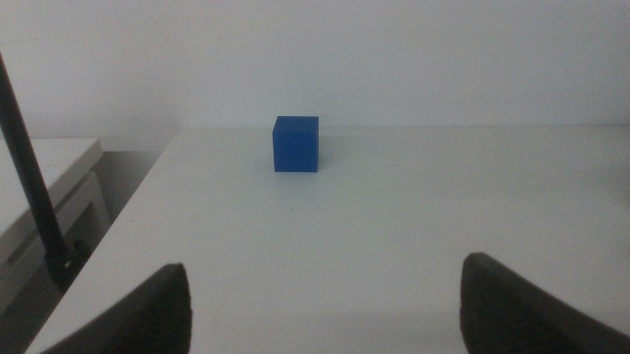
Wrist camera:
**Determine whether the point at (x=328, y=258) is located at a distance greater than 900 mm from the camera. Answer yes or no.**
No

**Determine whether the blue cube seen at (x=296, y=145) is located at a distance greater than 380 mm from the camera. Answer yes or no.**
Yes

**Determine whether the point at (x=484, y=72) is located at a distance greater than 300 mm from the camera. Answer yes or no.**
Yes

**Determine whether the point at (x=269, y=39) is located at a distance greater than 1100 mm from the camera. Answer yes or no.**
No

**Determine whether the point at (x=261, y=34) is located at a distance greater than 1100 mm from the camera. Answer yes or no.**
No

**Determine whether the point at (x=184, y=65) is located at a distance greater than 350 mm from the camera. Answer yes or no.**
Yes

